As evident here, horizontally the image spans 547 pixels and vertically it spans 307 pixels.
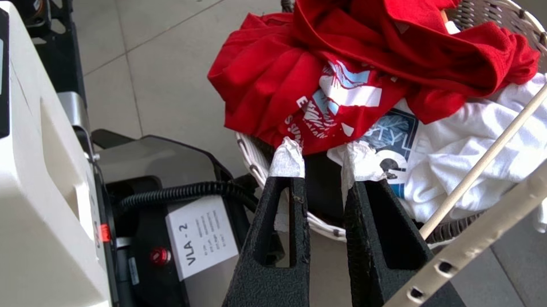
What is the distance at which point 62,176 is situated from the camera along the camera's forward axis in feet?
1.245

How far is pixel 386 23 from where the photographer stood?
0.383 meters

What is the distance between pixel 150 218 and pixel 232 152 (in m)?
0.319

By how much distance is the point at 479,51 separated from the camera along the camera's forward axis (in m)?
0.315

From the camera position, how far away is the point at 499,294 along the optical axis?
59.4cm

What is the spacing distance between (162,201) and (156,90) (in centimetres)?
53.4

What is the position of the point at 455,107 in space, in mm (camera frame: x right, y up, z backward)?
(177, 45, -359)

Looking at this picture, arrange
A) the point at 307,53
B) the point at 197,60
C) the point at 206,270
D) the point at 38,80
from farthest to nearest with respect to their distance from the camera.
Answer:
1. the point at 197,60
2. the point at 206,270
3. the point at 307,53
4. the point at 38,80

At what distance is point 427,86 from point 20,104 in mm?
331

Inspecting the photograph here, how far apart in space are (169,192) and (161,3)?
793 millimetres

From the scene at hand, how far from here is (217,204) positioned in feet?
1.796

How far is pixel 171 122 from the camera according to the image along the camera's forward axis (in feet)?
3.198

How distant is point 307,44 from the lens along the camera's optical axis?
1.421 feet

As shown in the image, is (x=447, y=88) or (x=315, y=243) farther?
(x=315, y=243)

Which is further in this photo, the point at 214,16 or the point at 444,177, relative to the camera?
the point at 214,16

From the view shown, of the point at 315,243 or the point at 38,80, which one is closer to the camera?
the point at 38,80

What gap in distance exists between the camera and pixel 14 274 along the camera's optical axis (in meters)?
0.272

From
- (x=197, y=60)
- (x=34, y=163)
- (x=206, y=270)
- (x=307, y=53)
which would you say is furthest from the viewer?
(x=197, y=60)

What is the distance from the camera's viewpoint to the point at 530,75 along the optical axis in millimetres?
339

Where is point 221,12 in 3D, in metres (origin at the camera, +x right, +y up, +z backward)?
(-0.143, 0.387, -1.055)

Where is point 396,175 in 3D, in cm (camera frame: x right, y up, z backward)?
(12.9, -2.4, -38.8)

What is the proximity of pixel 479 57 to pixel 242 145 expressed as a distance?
27.1cm

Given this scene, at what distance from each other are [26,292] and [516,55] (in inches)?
18.23
